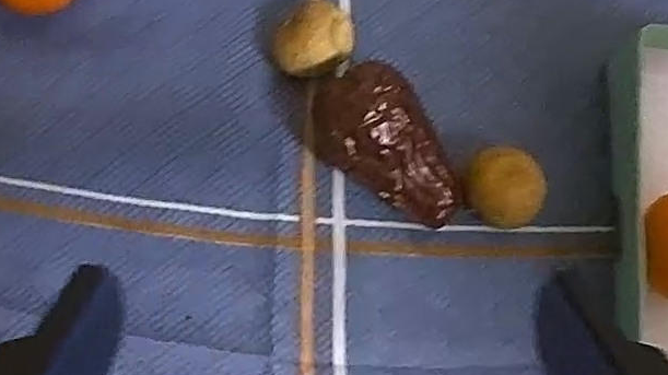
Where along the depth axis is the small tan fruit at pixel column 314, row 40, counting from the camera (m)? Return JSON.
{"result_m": 0.209}
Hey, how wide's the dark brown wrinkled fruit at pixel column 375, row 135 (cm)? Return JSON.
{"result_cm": 2.9}
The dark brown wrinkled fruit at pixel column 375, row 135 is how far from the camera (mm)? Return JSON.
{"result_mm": 191}
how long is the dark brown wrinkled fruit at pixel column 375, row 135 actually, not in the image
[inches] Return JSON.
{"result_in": 1.9}
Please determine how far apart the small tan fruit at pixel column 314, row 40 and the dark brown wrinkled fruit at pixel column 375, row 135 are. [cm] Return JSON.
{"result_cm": 3.8}
